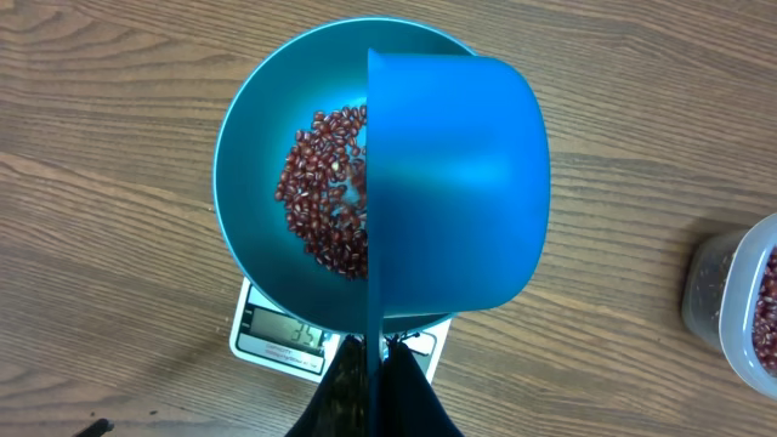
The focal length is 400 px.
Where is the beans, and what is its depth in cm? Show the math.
Location: (318, 182)
Endpoints: (320, 111), (321, 265)
Span in pixels = sqrt((321 - 320)^2 + (265 - 111)^2) = 154 px
Physical span: about 10.0 cm
Depth = focal length * physical span / span in pixels = 400 * 10.0 / 154 = 26.0 cm
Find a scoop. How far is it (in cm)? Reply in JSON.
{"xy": [455, 182], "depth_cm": 8.8}
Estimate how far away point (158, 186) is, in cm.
30.8
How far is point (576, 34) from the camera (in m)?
0.30
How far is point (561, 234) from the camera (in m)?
0.30
